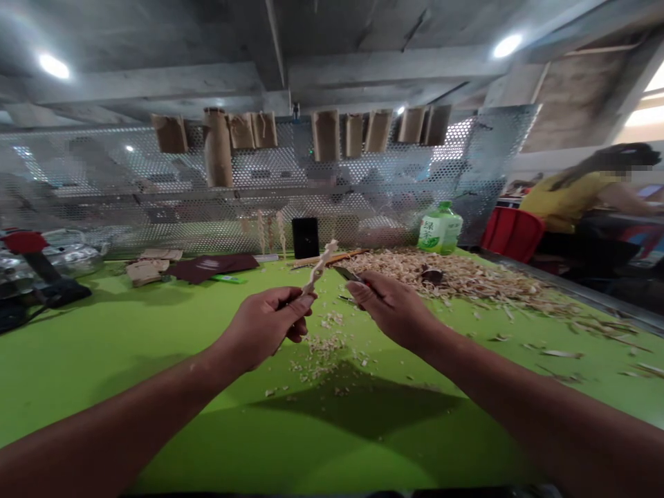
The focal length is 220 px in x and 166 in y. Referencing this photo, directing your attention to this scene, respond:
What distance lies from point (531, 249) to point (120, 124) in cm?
751.4

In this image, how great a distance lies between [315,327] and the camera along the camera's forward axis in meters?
0.381

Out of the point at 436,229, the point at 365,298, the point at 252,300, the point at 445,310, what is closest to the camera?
the point at 252,300

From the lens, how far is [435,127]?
640 millimetres

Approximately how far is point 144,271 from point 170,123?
496 mm

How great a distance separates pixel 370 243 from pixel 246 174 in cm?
554.4

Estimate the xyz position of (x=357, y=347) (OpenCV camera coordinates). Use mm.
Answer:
(38, 199, 342)

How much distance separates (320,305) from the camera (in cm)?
44.7

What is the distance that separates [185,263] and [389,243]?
694 millimetres

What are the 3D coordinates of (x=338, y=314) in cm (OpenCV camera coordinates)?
(1.0, 16.5, 42.0)

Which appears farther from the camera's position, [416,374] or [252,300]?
[416,374]

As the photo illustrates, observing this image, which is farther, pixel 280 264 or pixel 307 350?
pixel 280 264

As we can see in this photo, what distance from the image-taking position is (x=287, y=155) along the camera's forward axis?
4.328 m

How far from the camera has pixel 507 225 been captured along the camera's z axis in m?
1.562

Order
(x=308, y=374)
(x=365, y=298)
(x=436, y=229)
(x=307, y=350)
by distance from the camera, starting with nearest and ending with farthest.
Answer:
(x=365, y=298) → (x=308, y=374) → (x=307, y=350) → (x=436, y=229)

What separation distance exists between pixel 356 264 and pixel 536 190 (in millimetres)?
1719

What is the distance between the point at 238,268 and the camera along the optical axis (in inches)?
23.62

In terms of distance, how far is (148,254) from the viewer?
2.098 ft

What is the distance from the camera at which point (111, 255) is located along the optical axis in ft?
2.198

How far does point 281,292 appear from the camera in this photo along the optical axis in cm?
25.0

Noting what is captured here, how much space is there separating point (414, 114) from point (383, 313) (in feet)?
2.193

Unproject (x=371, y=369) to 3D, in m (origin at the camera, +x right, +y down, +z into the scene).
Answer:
(0.051, 0.216, 0.305)
